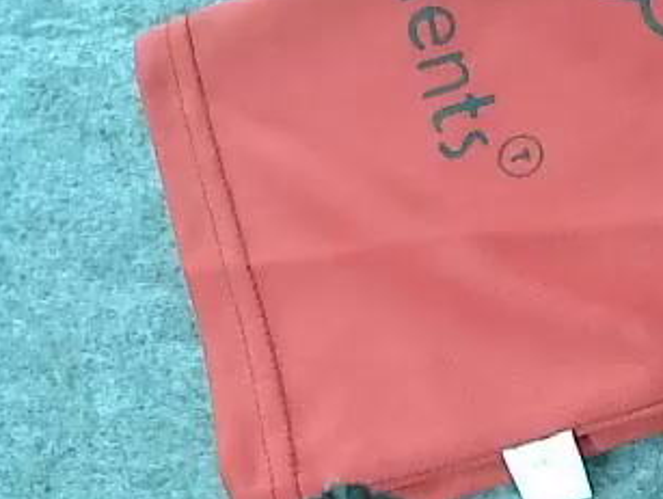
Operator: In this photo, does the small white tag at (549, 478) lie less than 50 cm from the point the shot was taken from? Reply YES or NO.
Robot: YES
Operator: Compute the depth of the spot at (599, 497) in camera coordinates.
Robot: 22.3 cm
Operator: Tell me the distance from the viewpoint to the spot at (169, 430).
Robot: 26.4 cm
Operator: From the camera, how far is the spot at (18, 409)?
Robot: 28.1 cm
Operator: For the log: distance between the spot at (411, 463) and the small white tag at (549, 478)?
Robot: 3.5 cm
